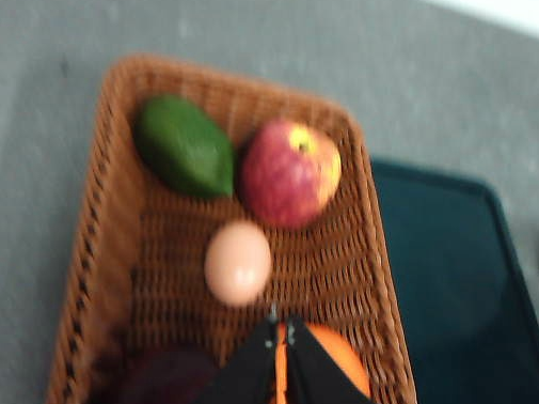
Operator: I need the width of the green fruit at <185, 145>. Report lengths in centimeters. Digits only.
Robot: 5.5
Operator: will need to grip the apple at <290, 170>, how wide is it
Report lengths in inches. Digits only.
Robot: 2.7
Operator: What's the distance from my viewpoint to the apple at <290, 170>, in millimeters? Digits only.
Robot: 322
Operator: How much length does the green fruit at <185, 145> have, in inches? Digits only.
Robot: 3.4
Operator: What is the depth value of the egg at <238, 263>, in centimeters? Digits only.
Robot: 30.3
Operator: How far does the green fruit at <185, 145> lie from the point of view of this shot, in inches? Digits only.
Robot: 12.6
